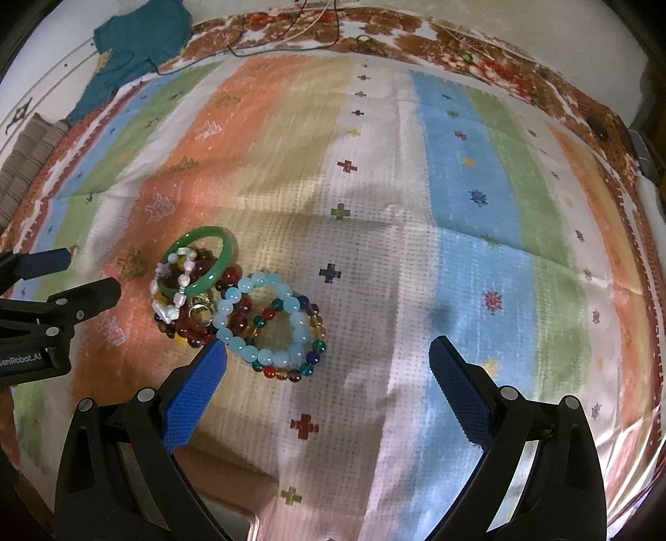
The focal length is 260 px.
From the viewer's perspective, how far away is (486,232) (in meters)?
0.215

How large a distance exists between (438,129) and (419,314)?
9.86 inches

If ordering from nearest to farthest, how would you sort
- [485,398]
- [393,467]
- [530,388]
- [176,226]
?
1. [485,398]
2. [393,467]
3. [530,388]
4. [176,226]

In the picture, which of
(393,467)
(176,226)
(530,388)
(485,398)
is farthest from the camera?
(176,226)

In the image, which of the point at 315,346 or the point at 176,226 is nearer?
the point at 315,346

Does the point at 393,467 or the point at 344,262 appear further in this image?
the point at 344,262

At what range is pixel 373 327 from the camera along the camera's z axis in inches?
7.04

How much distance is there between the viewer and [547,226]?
22.6 centimetres

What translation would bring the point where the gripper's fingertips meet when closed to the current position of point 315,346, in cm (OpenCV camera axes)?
(-1.3, 1.5, 4.2)

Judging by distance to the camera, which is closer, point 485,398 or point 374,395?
point 485,398

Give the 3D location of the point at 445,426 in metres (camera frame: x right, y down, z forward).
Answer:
(0.082, 0.113, 0.149)

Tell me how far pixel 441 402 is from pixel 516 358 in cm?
8.2

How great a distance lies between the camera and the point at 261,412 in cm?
15.6

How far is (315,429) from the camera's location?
0.500ft

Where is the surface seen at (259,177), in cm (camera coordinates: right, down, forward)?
(-7.1, -9.4, 23.3)

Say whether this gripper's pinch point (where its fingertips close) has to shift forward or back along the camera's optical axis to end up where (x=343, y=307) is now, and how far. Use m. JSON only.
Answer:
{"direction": "forward", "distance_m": 0.056}

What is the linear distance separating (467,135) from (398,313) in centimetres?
27.5

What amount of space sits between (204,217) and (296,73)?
12.00 inches

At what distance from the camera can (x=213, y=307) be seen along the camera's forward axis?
186mm

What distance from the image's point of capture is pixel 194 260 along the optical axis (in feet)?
0.631

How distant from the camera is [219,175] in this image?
235 mm

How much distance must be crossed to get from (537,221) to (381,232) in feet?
0.675

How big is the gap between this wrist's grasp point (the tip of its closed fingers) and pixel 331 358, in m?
0.048

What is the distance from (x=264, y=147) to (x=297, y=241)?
0.428 feet

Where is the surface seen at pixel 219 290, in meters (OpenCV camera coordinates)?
(-0.090, 0.015, 0.191)

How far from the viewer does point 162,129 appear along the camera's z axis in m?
0.277

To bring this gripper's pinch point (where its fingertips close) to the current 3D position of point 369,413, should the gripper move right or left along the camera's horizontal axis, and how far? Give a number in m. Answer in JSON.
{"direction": "right", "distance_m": 0.024}
